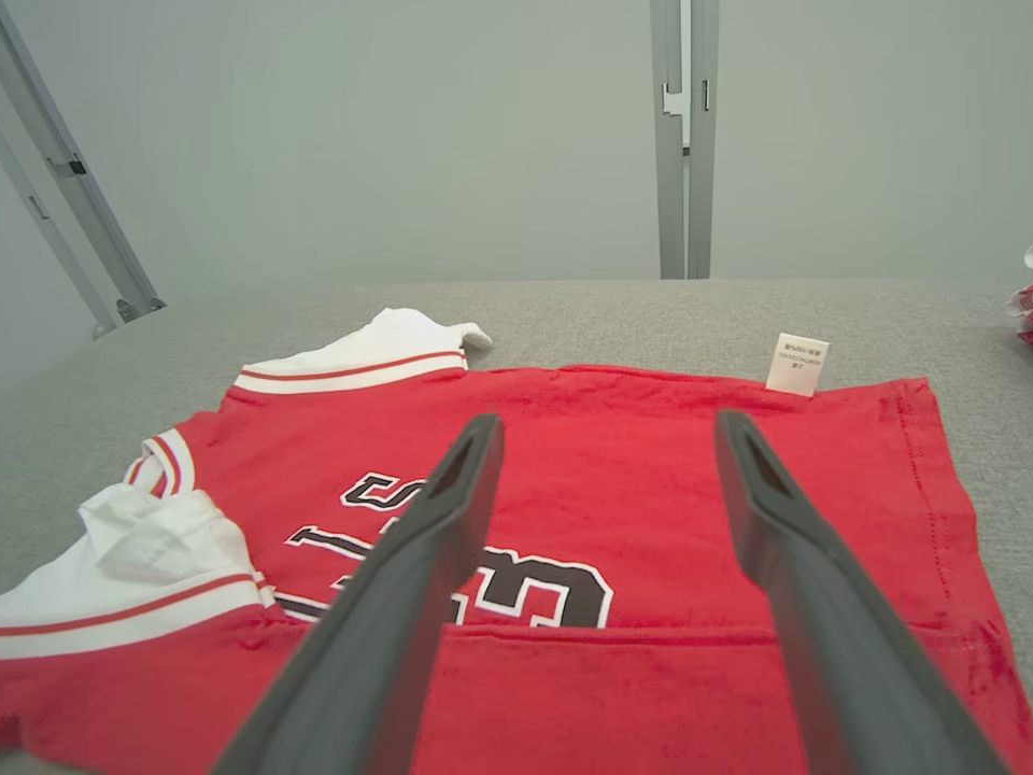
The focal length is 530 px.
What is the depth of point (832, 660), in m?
0.061
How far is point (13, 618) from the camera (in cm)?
21.3
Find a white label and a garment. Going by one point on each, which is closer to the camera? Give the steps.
White label: at (797, 362), depth: about 28.5 cm
Garment: at (611, 671), depth: about 18.7 cm
Compare the depths: 18.7 < 28.5
Answer: garment
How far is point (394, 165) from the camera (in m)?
0.781
